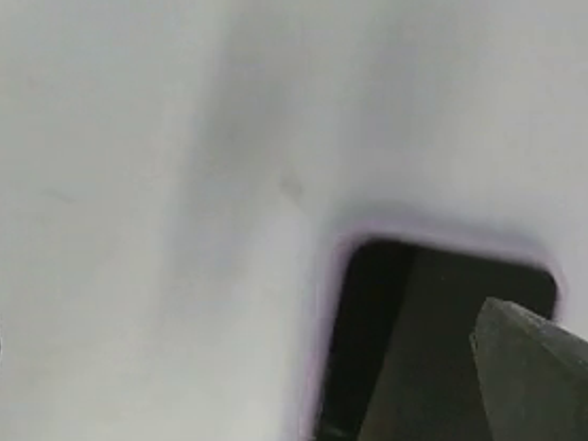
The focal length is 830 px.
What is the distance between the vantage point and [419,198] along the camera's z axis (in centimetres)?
27.1

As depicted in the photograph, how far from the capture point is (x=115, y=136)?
10.26 inches

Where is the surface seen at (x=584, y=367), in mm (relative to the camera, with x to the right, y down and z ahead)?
(37, 19, 108)

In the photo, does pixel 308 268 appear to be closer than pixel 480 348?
No

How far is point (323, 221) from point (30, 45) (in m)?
0.108

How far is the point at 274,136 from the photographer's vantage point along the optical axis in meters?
0.266

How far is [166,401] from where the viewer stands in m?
0.267

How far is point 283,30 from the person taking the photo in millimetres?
264

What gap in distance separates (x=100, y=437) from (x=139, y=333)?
0.036 metres

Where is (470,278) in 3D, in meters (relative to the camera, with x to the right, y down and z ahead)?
(0.056, 0.019, 0.272)

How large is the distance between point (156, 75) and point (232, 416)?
4.43 inches

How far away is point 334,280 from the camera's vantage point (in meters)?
0.269

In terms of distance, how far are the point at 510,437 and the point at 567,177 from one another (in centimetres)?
15.9

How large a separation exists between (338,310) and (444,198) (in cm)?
5.0

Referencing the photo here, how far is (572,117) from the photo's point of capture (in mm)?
275

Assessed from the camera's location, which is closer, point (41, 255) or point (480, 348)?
point (480, 348)

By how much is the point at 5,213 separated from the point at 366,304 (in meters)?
0.119

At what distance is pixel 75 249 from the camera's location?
0.857 ft

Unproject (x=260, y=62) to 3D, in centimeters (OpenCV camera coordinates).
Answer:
(-1.1, -5.0, 26.4)

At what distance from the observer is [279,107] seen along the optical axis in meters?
0.265

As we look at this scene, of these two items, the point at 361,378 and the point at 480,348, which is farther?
the point at 361,378
